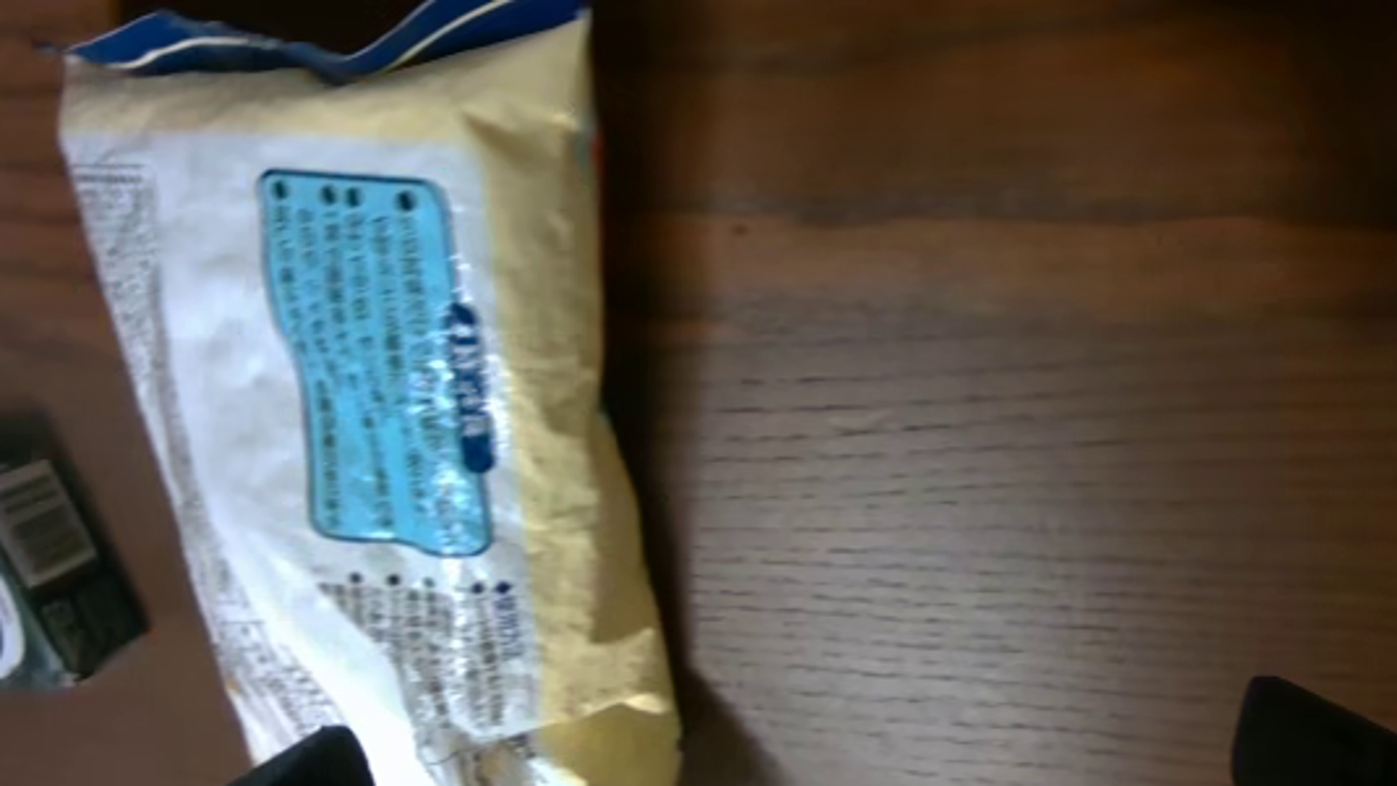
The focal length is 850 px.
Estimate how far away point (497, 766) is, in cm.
17.2
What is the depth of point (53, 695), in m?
0.276
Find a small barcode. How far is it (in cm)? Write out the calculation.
Location: (32, 518)
Edge pixels: (10, 473), (60, 574)
Size in the image = sqrt((60 - 10)^2 + (574 - 473)^2) = 113 px
True size: about 2.9 cm
Distance from the camera = focal length * true size / size in the image = 850 * 2.9 / 113 = 21.8 cm
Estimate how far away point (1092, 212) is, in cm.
14.1
